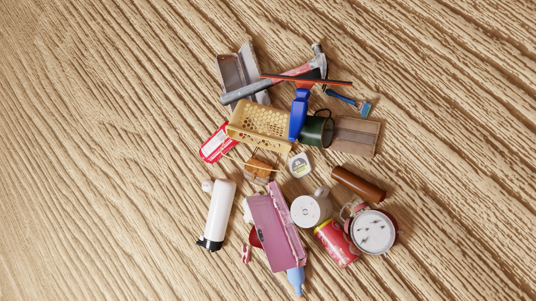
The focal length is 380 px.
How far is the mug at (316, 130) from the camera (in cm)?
104.5
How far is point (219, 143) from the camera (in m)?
1.16
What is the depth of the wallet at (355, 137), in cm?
101.4
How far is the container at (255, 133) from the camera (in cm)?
106.7
